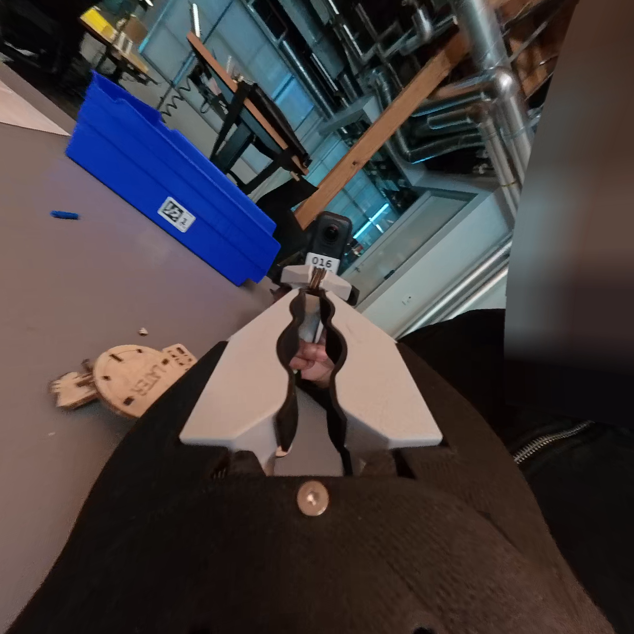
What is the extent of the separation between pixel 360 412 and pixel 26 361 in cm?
18.3

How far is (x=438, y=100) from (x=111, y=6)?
14.637 ft

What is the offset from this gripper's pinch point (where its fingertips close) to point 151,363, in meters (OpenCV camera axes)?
(-0.101, 0.043, 0.010)

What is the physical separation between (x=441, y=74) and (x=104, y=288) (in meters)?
3.352

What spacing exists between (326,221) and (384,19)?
4490 mm

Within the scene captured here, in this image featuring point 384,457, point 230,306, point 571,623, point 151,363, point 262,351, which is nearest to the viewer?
point 571,623

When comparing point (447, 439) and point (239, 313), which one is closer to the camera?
point (447, 439)

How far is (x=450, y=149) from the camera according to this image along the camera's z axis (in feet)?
10.315

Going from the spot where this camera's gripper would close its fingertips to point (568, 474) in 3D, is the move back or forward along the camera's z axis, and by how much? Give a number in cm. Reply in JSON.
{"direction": "forward", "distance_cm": 5.2}

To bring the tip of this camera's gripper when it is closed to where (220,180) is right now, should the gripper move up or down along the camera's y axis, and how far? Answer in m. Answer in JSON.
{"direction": "up", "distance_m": 0.258}

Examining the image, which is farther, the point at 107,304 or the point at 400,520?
the point at 107,304

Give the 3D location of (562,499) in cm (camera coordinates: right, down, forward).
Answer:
(18.0, 13.4, 19.5)

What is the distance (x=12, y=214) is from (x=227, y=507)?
11.54 inches

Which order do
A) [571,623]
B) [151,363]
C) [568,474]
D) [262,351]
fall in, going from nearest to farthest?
1. [571,623]
2. [262,351]
3. [151,363]
4. [568,474]

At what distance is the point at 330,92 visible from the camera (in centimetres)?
494.2

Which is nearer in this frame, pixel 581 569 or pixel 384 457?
pixel 384 457

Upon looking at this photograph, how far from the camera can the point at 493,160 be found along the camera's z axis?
8.160 ft

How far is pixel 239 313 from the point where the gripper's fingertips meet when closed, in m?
0.250

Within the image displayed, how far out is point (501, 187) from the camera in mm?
2657

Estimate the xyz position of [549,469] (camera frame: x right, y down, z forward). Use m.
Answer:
(0.184, 0.121, 0.211)

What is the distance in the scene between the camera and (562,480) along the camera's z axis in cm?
20.3

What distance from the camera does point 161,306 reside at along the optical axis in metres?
0.261

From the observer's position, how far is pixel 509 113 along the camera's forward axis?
2044 millimetres

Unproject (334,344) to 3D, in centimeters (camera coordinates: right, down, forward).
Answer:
(0.7, 1.1, 10.4)

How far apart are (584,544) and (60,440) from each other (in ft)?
1.045

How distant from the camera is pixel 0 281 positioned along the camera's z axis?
16.3 centimetres

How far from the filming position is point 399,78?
132.20 inches
